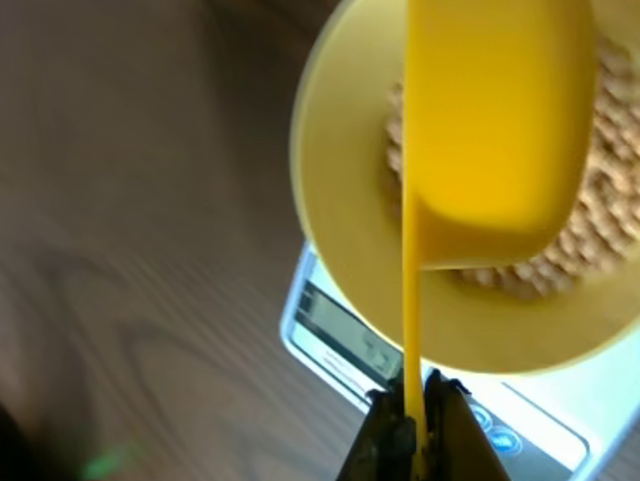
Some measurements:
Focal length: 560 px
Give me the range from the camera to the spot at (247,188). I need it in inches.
12.2
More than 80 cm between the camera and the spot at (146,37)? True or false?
false
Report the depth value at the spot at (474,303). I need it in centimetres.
18.2
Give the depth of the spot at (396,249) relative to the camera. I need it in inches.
7.5
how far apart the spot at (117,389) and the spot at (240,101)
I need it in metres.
0.224
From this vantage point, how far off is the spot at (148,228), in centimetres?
36.5
